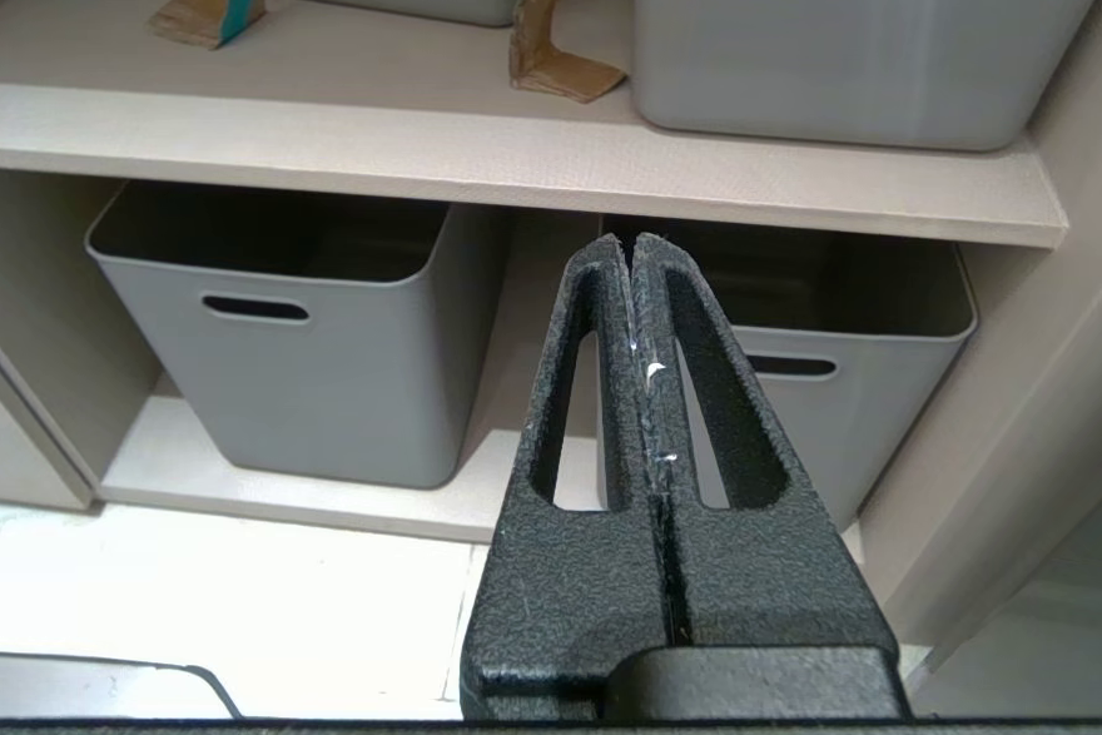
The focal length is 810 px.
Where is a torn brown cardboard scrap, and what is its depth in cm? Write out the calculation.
Pixel: (555, 71)
Opposite edges: (516, 4), (584, 102)
Apparent size = √((584 - 516)² + (102 - 4)²) = 119 px
Real size ≈ 7.3 cm
Depth = focal length × real size / apparent size = 810 × 7.3 / 119 = 49.7 cm
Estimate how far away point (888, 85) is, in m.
0.441
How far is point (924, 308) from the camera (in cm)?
59.5
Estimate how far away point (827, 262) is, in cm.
81.1
